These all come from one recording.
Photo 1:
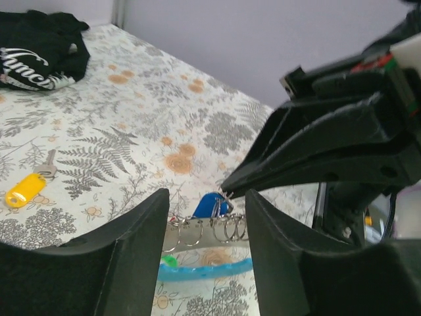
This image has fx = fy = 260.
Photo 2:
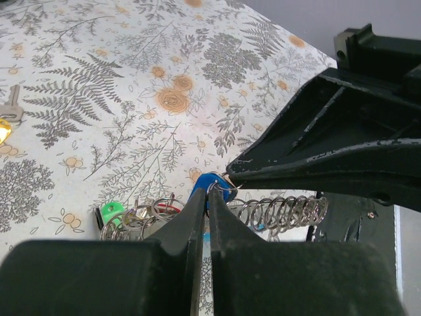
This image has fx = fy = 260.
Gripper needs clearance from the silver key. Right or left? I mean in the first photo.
right
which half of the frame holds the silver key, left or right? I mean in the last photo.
left
